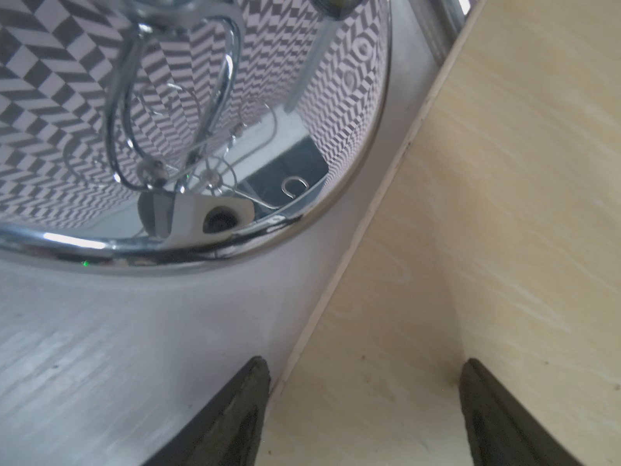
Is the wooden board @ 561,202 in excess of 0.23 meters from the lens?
no

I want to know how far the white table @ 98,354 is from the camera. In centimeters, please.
9.0

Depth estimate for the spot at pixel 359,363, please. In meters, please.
0.093

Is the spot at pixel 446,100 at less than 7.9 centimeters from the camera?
no

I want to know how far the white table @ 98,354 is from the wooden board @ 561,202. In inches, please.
7.4

